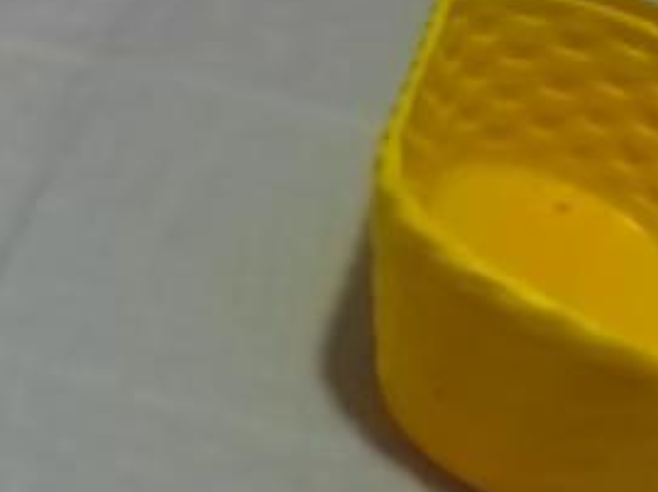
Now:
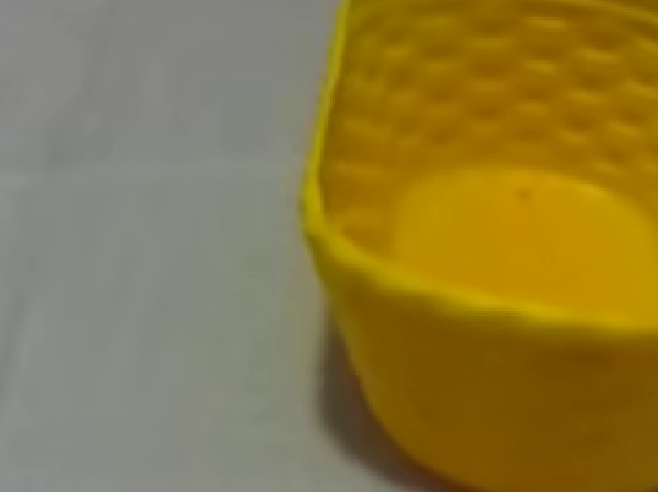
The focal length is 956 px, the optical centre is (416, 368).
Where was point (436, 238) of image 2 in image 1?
[470, 227]
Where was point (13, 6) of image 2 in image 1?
out of view
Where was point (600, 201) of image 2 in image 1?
[633, 236]
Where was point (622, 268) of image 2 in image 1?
[640, 304]
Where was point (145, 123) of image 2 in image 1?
[208, 37]
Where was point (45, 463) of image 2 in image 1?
[35, 345]
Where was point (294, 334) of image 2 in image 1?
[312, 282]
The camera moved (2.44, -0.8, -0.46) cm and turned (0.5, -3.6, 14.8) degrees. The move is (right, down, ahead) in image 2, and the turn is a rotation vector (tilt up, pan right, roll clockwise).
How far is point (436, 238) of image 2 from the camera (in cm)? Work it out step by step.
In image 1: (470, 227)
Lens distortion: small
With the camera's turn undone = (470, 227) rotated by (-0.5, 3.6, -14.8) degrees = (493, 218)
Shift in x = 493 − 436 = 57 px
Pixels from centre = 493 − 416 = 77 px
Depth = (focal length × move right − pixels from centre × move ahead) ÷ shift = (956 × 2.44 − 77 × (-0.46)) ÷ 57 = (2332.64 − (-35.42)) ÷ 57 = 2368.06 ÷ 57 = 41.5 cm
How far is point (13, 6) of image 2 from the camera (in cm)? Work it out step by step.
In image 1: out of view, so can't triangulate
Depth by eye ≈ 55.7 cm
